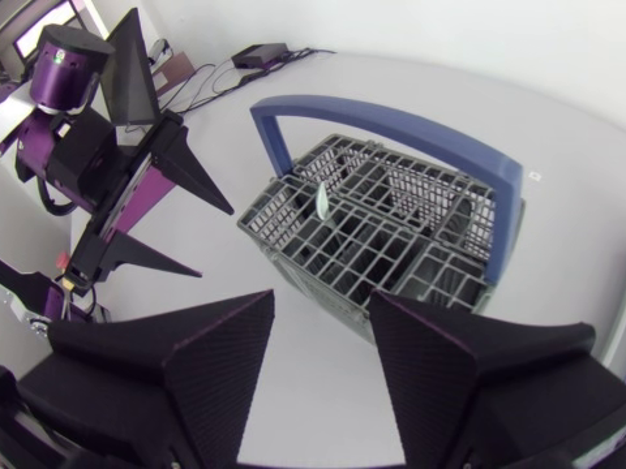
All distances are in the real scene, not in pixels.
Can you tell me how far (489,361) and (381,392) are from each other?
9.70 inches

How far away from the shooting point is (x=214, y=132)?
0.71 meters

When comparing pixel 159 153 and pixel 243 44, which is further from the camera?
pixel 243 44

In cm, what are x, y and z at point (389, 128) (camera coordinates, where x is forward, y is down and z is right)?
(13.9, -5.3, 3.8)

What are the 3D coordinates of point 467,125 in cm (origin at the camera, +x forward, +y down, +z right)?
(43.4, -18.5, 26.4)

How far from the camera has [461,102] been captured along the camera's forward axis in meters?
0.48

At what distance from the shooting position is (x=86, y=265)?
17.3 cm

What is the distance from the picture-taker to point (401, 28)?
58.8 centimetres

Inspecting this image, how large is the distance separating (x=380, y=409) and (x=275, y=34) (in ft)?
3.93

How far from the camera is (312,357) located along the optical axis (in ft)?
0.98

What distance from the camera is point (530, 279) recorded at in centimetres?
26.2

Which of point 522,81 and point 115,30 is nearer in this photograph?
point 522,81

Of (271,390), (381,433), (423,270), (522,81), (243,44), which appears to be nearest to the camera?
(423,270)

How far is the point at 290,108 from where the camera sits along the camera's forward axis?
0.19 m

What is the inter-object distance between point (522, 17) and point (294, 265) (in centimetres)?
61.1

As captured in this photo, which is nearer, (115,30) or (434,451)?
(434,451)

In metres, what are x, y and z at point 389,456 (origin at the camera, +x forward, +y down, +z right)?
(0.213, 0.209, 0.068)

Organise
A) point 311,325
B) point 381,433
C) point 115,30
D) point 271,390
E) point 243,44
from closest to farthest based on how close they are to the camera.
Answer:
point 381,433 < point 271,390 < point 311,325 < point 115,30 < point 243,44

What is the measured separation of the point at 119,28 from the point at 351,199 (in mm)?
980

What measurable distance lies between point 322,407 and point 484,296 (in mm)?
194

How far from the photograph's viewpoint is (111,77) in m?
0.85

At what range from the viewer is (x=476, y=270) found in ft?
0.57

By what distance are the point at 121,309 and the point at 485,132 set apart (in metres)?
0.69
